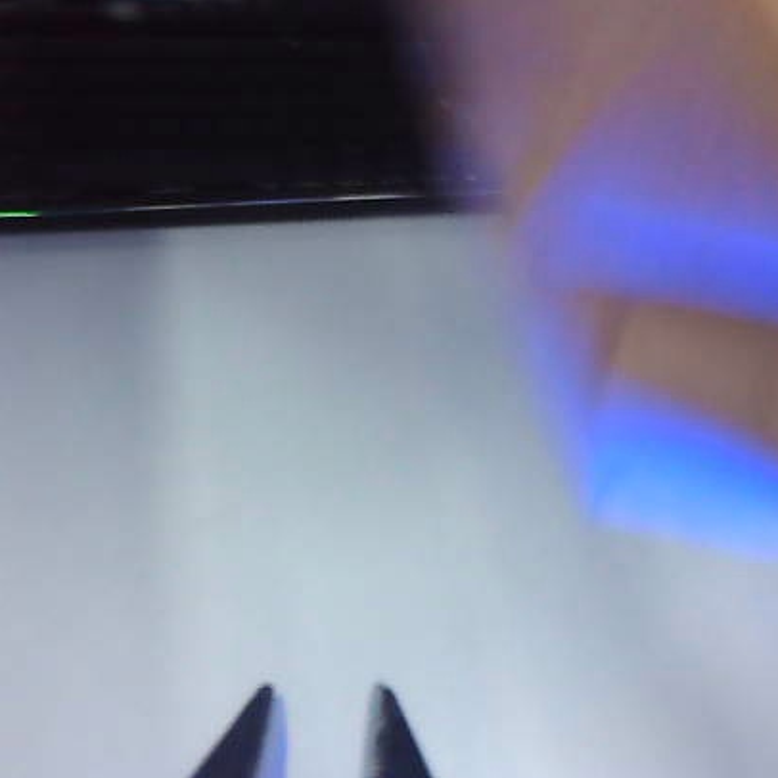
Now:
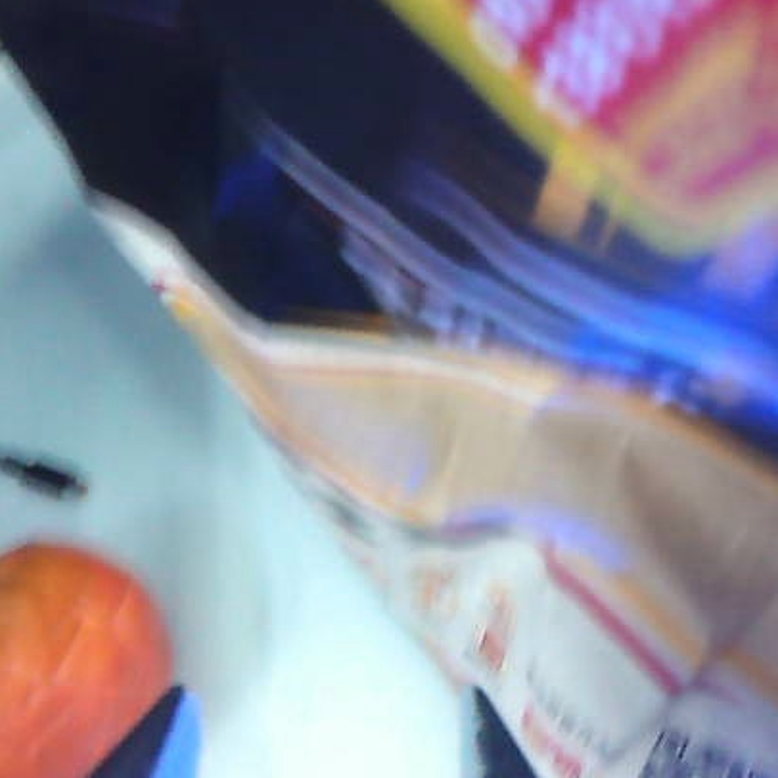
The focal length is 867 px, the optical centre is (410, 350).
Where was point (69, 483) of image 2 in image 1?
out of view
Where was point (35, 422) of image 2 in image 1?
out of view
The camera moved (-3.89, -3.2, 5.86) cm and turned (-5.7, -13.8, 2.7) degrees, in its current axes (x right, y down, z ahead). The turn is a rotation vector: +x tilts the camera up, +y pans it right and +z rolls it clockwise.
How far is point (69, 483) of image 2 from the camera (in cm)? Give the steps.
Match in image 1: out of view, so can't triangulate
Depth ≈ 32.8 cm
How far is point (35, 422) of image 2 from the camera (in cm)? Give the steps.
Match in image 1: out of view, so can't triangulate
Depth ≈ 34.7 cm
